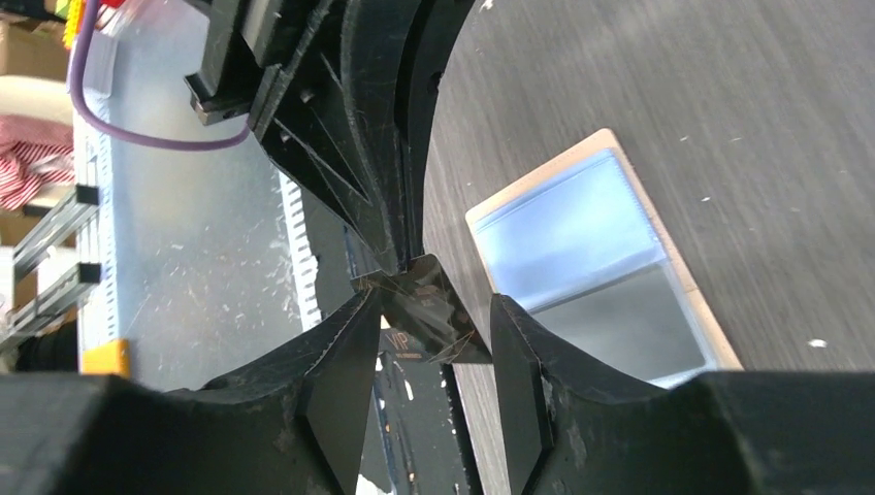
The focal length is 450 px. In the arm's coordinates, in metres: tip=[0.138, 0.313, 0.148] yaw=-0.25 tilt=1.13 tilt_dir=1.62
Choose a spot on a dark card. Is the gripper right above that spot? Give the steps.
Dark card: pixel (423, 315)
Going straight down, the gripper lands at: (552, 308)
Gap right in the picture ~ -0.018 m
Gap up in the picture ~ -0.005 m
Picture right, in the arm's axes = (cos(yaw), sin(yaw)) = (cos(-0.25), sin(-0.25)) = (0.969, -0.247)
Picture up, in the arm's axes = (-sin(yaw), cos(yaw)) = (0.247, 0.969)
Move = gap right * picture right + gap up * picture up = -0.018 * (0.969, -0.247) + (-0.005) * (0.247, 0.969) = (-0.019, 0.000) m
Target = tip + move = (0.138, 0.313) + (-0.019, 0.000) = (0.119, 0.313) m
Distance to move = sqrt((-0.019)**2 + 0.000**2) = 0.019 m
Lined up (within 0.02 m)? 0.019 < 0.02, so yes
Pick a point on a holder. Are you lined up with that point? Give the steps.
Holder: pixel (672, 259)
Going straight down, the gripper lands at: (552, 308)
Gap right in the picture ~ 0.063 m
Gap up in the picture ~ 0.024 m
Picture right, in the arm's axes = (cos(yaw), sin(yaw)) = (cos(-0.25), sin(-0.25)) = (0.969, -0.247)
Picture up, in the arm's axes = (-sin(yaw), cos(yaw)) = (0.247, 0.969)
Move = gap right * picture right + gap up * picture up = 0.063 * (0.969, -0.247) + 0.024 * (0.247, 0.969) = (0.067, 0.008) m
Target = tip + move = (0.138, 0.313) + (0.067, 0.008) = (0.205, 0.321) m
Distance to move = sqrt(0.067**2 + 0.008**2) = 0.067 m
Lined up (within 0.02 m)? 0.067 >= 0.02, so no
